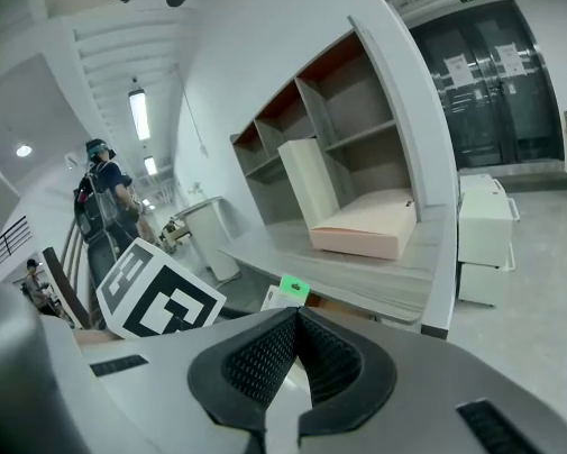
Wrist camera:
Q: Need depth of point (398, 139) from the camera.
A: 16.8 in
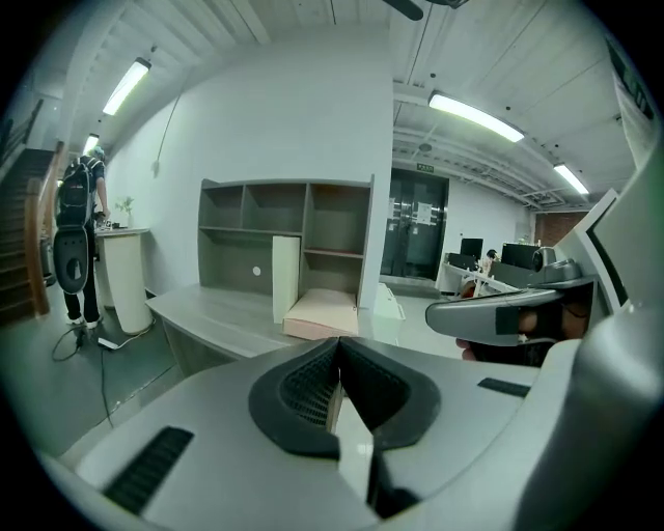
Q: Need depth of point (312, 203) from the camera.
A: 26.0 in
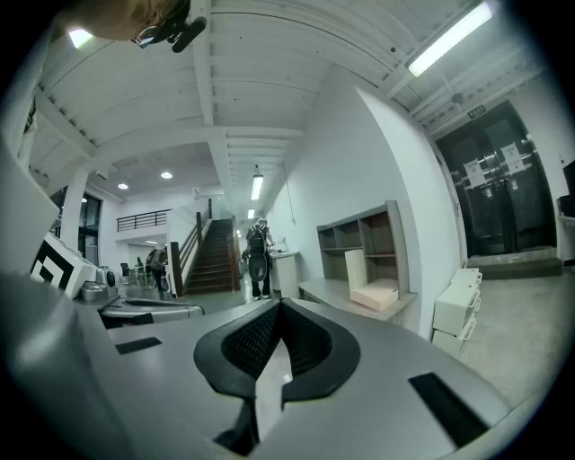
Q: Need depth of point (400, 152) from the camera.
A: 25.2 in
